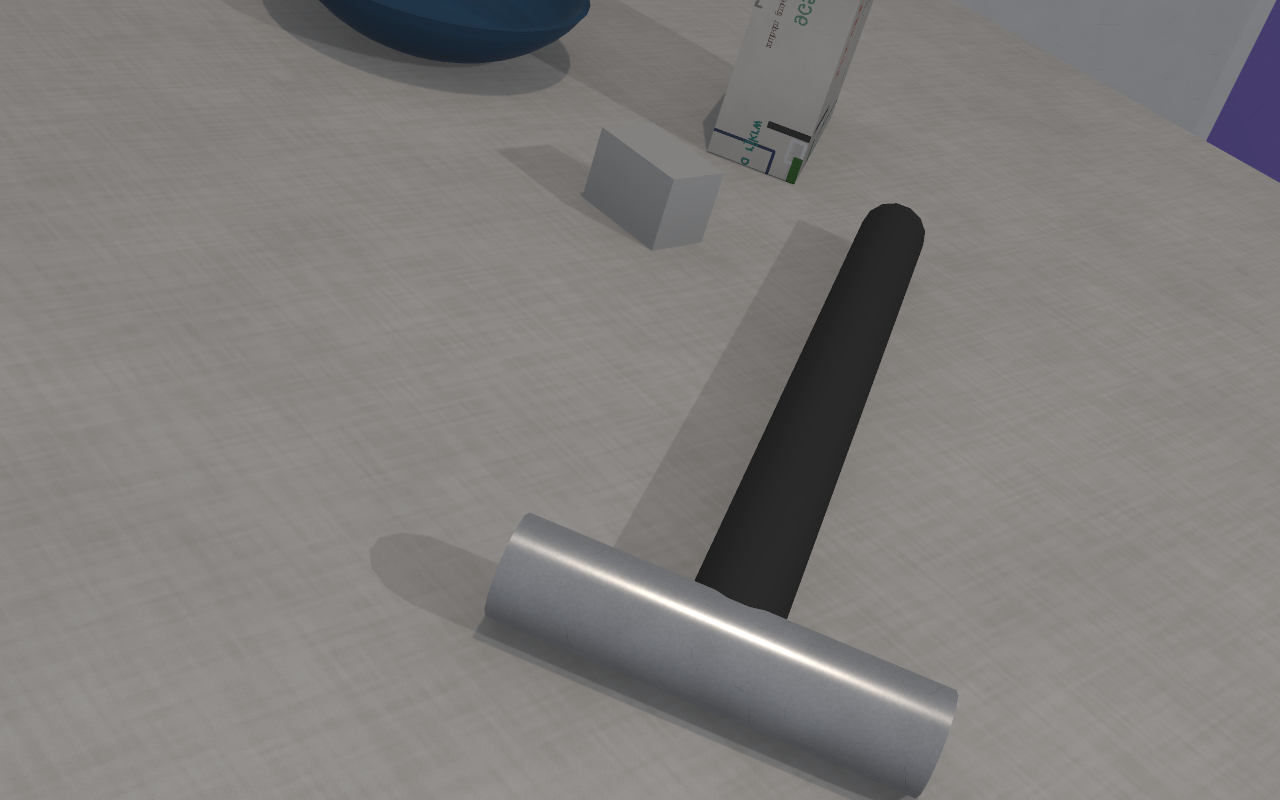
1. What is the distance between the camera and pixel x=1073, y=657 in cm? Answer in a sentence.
The depth of pixel x=1073, y=657 is 44.7 centimetres.
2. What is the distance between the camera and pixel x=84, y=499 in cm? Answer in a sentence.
The depth of pixel x=84, y=499 is 38.9 centimetres.
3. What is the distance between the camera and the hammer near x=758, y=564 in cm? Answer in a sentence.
The depth of the hammer near x=758, y=564 is 39.9 centimetres.
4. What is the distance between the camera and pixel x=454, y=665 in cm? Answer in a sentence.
The depth of pixel x=454, y=665 is 37.7 centimetres.
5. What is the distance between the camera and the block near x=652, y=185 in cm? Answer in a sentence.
The depth of the block near x=652, y=185 is 57.9 centimetres.
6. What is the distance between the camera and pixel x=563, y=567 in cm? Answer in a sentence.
The depth of pixel x=563, y=567 is 37.8 centimetres.
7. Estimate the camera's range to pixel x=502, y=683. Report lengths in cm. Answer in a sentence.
From the look of it, pixel x=502, y=683 is 37.6 centimetres from the camera.
